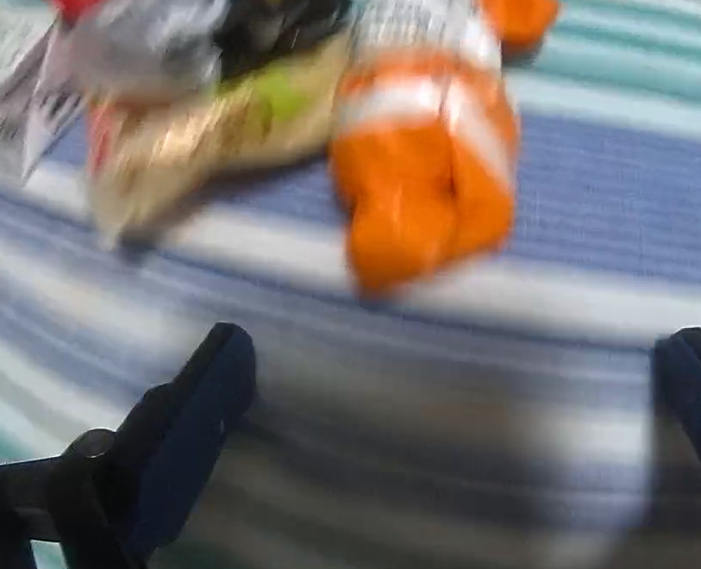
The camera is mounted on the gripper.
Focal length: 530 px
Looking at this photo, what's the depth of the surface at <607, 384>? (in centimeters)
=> 11.0
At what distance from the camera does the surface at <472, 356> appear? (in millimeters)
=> 120
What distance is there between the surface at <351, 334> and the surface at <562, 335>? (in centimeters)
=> 5.0
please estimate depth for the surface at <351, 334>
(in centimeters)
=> 12.7
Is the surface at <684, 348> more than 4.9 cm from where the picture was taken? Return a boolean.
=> True
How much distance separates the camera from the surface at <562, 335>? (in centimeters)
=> 11.7
